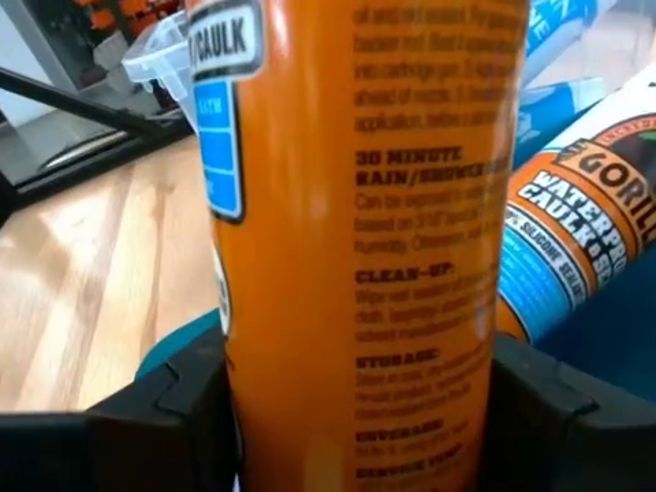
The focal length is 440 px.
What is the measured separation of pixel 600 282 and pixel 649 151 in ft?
0.13

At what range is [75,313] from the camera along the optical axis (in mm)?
320

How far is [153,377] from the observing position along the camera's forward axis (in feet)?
0.22

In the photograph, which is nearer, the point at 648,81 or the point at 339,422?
the point at 339,422

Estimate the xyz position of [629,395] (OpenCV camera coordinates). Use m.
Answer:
(0.043, 0.021, 0.065)

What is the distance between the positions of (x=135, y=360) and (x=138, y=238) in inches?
6.10

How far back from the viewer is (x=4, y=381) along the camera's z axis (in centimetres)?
28.1

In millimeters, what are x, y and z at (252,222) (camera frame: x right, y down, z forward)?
(-10, -3, 58)

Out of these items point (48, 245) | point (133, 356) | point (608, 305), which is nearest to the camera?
point (608, 305)

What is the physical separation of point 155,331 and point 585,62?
0.940 ft

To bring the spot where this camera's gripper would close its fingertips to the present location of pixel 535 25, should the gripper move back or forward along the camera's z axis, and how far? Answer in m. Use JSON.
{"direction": "forward", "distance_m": 0.101}

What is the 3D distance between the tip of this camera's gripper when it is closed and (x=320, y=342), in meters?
0.05

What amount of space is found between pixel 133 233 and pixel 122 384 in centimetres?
18.7

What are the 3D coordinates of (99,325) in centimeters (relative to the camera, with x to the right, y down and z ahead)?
(-16.0, 5.6, 30.0)

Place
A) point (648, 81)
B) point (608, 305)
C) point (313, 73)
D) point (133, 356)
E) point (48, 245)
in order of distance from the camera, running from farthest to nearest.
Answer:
point (48, 245)
point (133, 356)
point (608, 305)
point (648, 81)
point (313, 73)

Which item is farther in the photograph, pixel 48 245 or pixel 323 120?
pixel 48 245

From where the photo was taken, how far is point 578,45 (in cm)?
22.6

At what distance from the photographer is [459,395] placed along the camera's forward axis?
0.216 feet

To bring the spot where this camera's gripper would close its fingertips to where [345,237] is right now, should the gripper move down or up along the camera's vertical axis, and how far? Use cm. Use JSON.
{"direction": "up", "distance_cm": 2.0}

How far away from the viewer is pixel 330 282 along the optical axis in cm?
5.6

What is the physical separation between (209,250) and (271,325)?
284mm

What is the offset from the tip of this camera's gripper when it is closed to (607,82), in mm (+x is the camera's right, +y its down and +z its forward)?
(141, -104, 128)

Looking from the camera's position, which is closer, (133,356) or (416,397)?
(416,397)

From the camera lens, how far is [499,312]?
0.11 m

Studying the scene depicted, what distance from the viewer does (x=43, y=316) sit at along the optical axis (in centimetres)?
33.3

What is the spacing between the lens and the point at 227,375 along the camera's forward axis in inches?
2.84

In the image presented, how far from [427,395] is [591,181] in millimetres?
93
